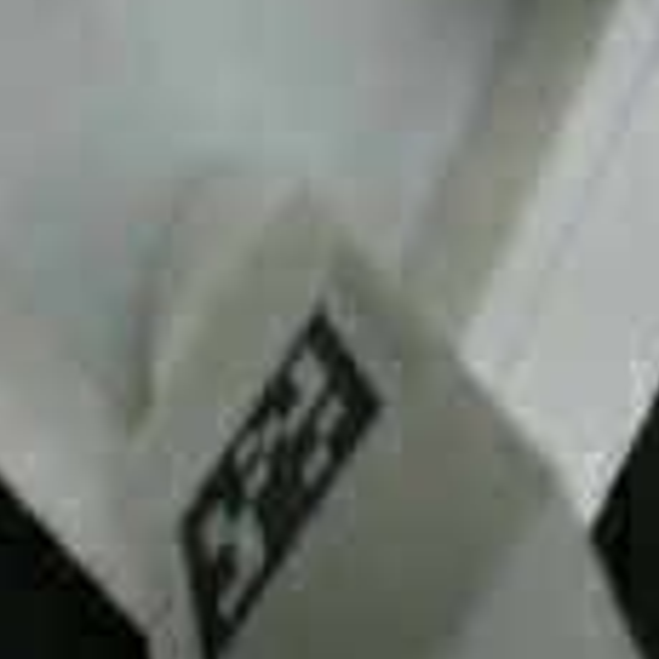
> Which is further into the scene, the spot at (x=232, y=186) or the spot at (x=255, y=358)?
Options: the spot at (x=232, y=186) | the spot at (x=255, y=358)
the spot at (x=232, y=186)
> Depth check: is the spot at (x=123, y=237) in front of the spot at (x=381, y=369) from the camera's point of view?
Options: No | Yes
No
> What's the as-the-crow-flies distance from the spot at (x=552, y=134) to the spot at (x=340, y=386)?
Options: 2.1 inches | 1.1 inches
2.1 inches
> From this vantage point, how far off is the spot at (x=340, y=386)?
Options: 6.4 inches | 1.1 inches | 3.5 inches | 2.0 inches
3.5 inches
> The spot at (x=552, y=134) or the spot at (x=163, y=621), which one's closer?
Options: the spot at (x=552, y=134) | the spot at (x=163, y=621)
the spot at (x=163, y=621)
